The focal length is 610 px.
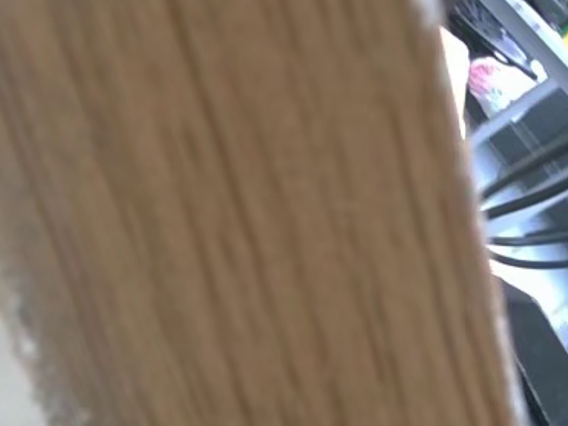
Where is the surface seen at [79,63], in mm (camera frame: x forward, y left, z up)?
(45, 15, 11)

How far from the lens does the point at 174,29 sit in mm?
44

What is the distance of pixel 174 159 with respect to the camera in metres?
0.046

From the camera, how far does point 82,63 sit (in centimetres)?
4.5

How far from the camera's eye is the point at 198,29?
0.144 ft

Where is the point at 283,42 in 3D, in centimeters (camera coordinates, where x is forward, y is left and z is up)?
(4.4, 0.0, 1.2)

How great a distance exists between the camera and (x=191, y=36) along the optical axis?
4.4cm

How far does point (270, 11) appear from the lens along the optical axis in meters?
0.044

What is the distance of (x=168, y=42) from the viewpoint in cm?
4.4

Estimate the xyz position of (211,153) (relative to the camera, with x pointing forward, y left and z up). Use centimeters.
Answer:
(4.6, 0.6, 0.5)

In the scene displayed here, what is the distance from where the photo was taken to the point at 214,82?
0.147 ft

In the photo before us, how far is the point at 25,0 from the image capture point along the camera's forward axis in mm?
44
